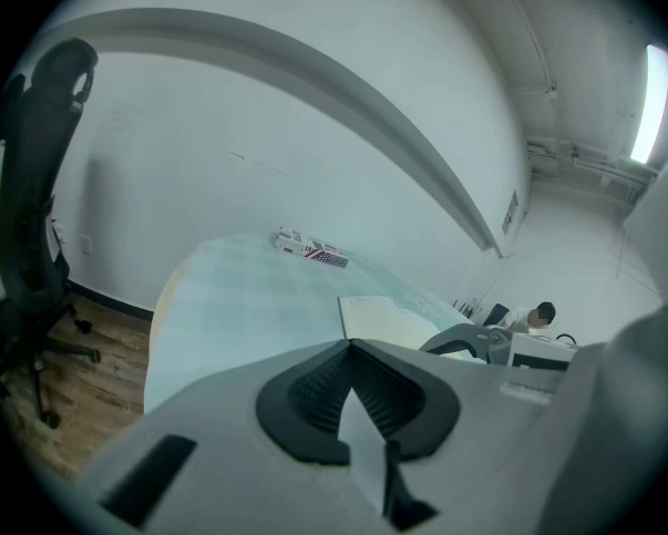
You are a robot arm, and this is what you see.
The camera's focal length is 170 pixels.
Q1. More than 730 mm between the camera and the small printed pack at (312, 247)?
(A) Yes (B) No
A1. B

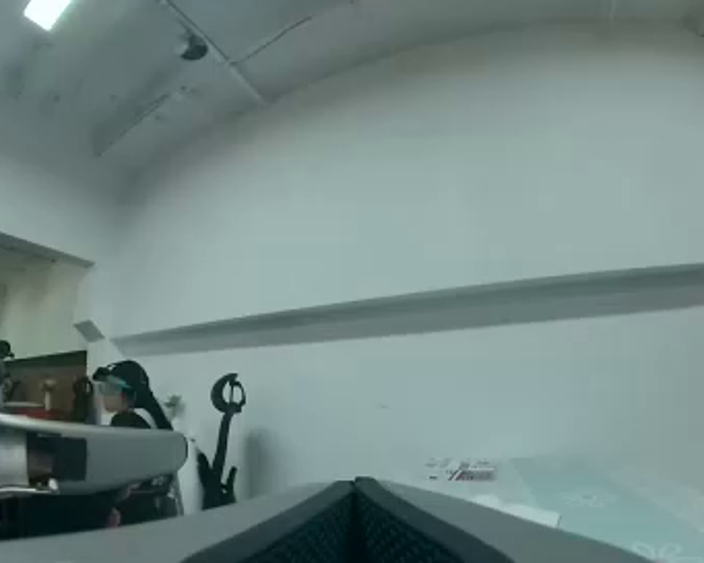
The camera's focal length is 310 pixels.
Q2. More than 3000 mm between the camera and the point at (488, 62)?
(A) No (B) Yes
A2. A

